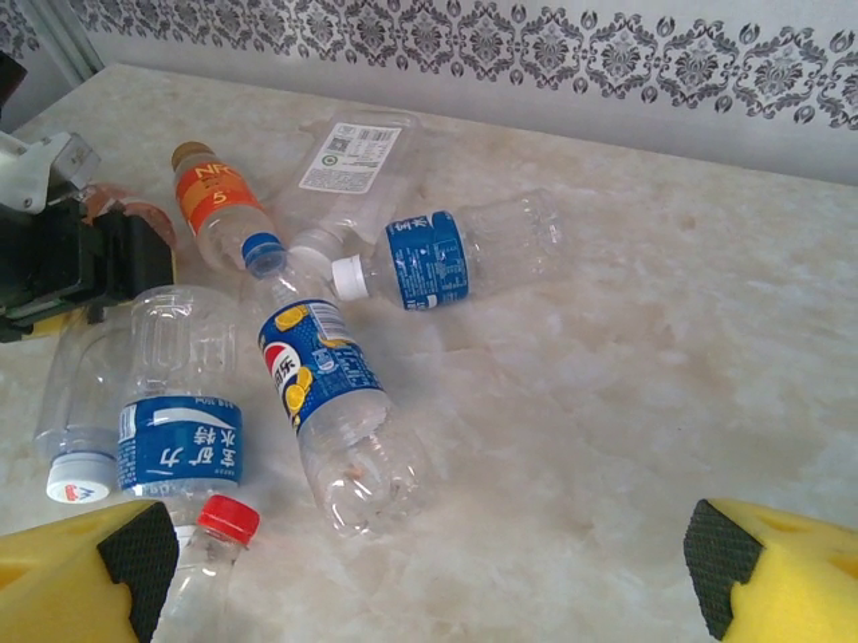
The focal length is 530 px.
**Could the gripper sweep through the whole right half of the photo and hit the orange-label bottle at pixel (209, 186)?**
no

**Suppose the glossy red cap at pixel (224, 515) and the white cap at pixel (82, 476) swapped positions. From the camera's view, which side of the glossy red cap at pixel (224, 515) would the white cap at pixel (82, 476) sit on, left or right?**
right

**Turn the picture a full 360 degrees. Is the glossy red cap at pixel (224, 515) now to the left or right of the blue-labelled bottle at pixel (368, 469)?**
left

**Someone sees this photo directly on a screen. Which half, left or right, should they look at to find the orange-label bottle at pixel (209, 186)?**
left

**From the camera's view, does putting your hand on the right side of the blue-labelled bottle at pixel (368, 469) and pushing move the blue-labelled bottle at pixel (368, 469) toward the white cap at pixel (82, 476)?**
yes

